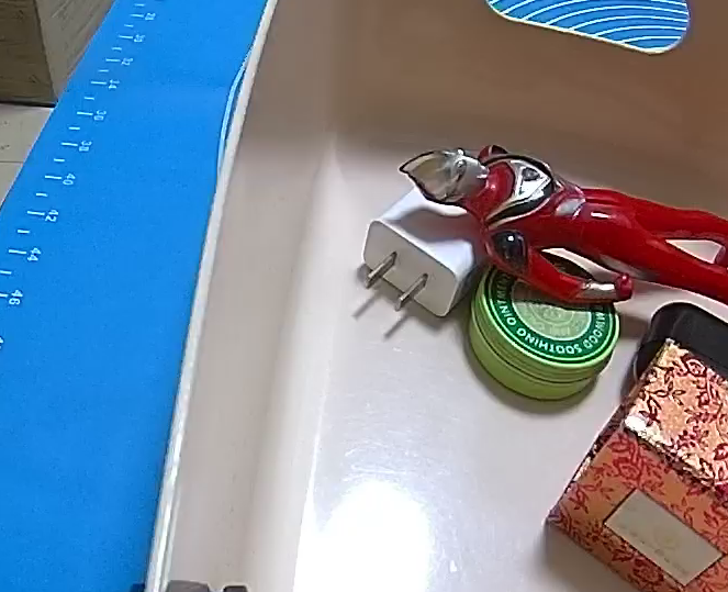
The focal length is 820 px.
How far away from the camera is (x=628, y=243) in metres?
0.272

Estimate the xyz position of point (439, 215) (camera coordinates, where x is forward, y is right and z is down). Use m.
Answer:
(0.280, 0.026, -0.028)

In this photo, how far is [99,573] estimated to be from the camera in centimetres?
21.3

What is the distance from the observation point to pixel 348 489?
0.241 m

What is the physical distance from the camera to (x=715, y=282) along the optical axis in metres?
0.274

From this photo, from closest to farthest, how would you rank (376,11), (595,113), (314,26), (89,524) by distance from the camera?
(89,524)
(314,26)
(376,11)
(595,113)

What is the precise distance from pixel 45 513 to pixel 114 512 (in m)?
0.021

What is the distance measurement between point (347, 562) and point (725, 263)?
192 mm

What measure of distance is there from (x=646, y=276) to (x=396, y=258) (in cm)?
9.0

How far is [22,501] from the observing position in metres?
0.223

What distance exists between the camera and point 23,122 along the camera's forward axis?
3.329 ft

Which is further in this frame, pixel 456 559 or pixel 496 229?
pixel 496 229

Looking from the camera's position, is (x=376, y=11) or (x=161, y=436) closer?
(x=161, y=436)

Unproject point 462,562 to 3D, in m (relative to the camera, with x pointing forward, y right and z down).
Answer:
(0.231, 0.031, 0.077)

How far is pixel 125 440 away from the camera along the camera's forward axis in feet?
0.788

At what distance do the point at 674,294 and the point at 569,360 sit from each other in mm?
67

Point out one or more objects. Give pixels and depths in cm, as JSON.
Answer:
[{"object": "large cream plastic basket", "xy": [410, 56], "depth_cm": 31.3}, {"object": "red patterned paper box", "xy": [689, 479], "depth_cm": 19.8}, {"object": "round green tin", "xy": [540, 348], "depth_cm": 26.2}, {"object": "white plug adapter", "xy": [415, 265], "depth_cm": 27.7}]

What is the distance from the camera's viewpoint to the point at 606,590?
231mm
